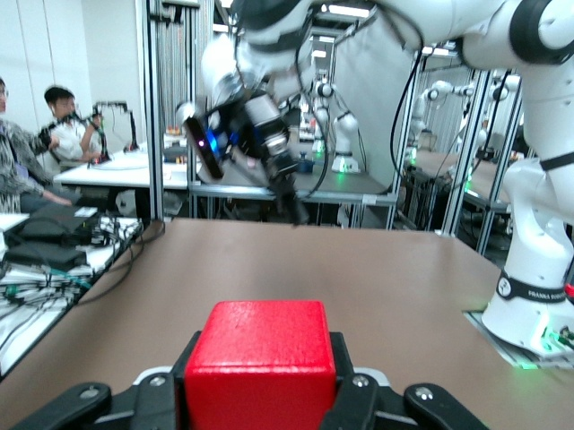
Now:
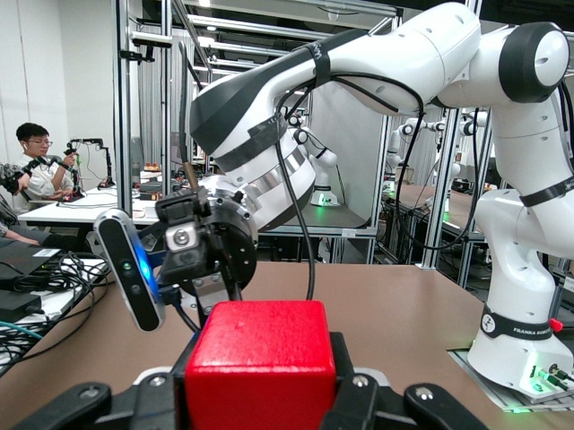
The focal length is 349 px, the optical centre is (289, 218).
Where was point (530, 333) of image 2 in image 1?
[544, 297]
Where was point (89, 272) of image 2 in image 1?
[125, 231]
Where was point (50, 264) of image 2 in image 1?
[90, 222]
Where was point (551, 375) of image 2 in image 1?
[561, 336]
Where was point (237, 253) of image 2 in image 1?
moved
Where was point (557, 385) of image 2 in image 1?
[566, 345]
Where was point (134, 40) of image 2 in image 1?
[163, 4]
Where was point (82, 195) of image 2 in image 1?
[109, 158]
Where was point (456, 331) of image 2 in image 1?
[471, 294]
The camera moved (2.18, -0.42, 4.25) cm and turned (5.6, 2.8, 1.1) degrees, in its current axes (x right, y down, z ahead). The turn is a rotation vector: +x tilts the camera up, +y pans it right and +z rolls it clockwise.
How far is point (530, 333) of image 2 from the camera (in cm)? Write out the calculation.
Match in image 1: (544, 297)
Lens distortion: small
Corrected for the turn = (544, 297) rotated by (-5.6, -2.8, -1.1) degrees = (527, 326)
Shift in y = 326 − 333 = -7 px, too small to triangulate
Estimated depth ≈ 69.6 cm
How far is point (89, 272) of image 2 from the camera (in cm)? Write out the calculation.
Match in image 1: (125, 231)
Lens distortion: small
Corrected for the turn = (125, 231) rotated by (-5.6, -2.8, -1.1) degrees = (103, 270)
Shift in x = 103 − 89 = 14 px
Pixels from centre = 103 − 289 = -186 px
Depth = (focal length × move right − pixels from centre × move ahead) ÷ shift = (349 × 2.18 − (-186) × 4.25) ÷ 14 = (760.82 − (-790.5)) ÷ 14 = 1551.32 ÷ 14 = 110.8 cm
